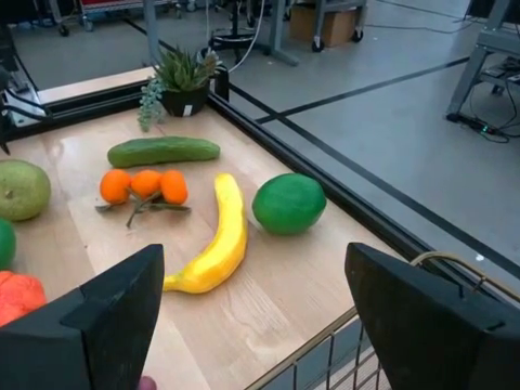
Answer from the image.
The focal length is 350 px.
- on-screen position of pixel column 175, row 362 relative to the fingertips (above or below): below
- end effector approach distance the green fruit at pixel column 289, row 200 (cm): 26
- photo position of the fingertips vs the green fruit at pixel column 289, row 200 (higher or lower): lower
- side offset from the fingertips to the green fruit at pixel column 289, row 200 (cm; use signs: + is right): +6
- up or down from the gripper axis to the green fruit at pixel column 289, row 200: down
